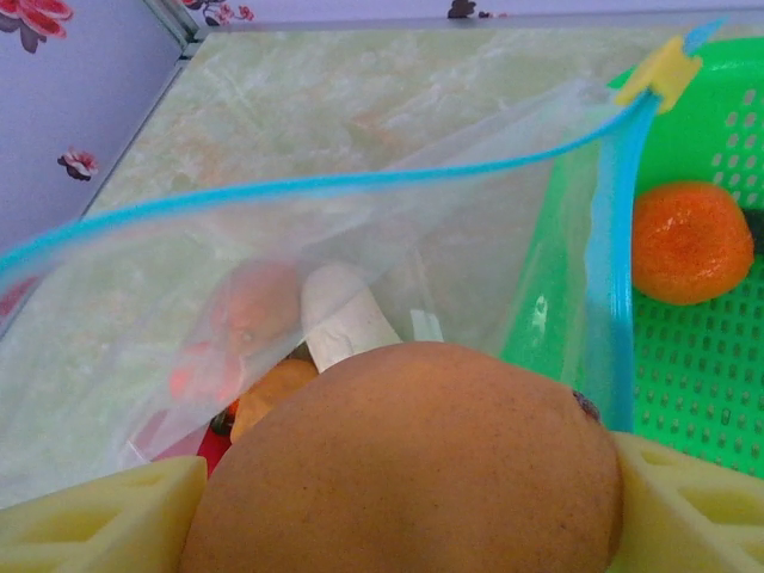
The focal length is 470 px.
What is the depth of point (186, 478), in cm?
7.6
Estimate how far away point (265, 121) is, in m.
0.461
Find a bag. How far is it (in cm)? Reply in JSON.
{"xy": [168, 301], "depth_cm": 40.0}
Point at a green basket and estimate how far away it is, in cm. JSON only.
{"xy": [698, 390], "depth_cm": 23.6}
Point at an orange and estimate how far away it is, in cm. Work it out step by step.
Position in the image: (690, 233)
Endpoints: (693, 182), (693, 303)
Size in the image = 303 − 182 = 121 px
True size ≈ 6.1 cm
Distance from the camera = focal length × true size ÷ size in the image = 470 × 6.1 ÷ 121 = 23.7 cm
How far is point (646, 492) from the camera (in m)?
0.067
